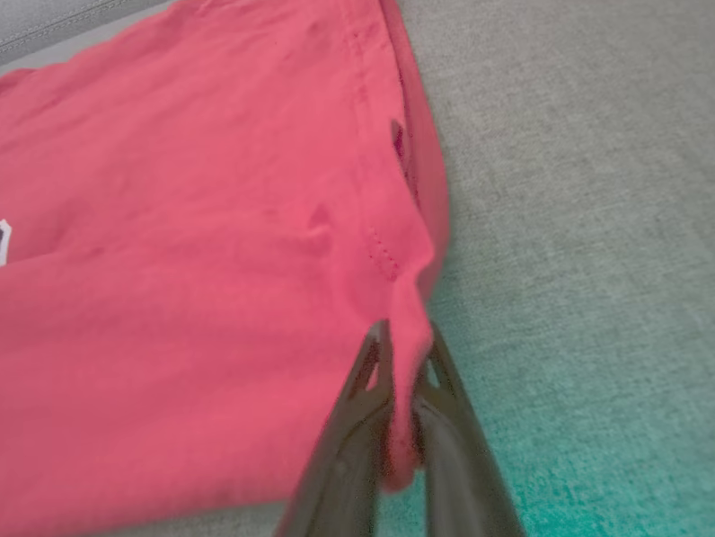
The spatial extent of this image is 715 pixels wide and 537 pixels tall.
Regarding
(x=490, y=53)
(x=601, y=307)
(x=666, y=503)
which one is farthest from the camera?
(x=490, y=53)

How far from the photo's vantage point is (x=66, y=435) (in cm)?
11.6

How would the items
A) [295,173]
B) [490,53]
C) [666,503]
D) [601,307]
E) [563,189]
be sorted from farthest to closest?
[490,53] > [295,173] > [563,189] > [601,307] > [666,503]

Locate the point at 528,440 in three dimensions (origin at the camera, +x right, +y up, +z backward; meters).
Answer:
(0.039, -0.039, -0.096)

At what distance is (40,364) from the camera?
0.422 feet

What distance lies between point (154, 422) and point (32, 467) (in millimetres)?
34

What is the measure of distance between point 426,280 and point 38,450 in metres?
0.11

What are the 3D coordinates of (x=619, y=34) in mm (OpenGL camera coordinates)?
(98, 88, -161)

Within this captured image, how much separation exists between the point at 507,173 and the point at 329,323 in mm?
73

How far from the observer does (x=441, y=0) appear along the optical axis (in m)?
0.20

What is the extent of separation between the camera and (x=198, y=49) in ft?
0.70

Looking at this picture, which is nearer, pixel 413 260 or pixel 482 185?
pixel 413 260

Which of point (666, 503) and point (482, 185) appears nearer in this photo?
point (666, 503)

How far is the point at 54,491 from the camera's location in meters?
0.11

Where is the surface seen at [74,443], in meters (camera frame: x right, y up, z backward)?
(-0.072, -0.044, -0.115)

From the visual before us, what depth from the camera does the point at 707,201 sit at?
0.379ft

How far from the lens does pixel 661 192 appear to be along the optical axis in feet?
0.39

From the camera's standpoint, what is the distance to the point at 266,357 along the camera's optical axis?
114 millimetres

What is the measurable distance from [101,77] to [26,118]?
0.04 m

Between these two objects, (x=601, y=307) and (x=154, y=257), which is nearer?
(x=601, y=307)

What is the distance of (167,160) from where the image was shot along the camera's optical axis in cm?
16.9

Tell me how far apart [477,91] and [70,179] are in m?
0.15

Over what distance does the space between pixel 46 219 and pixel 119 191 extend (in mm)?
26
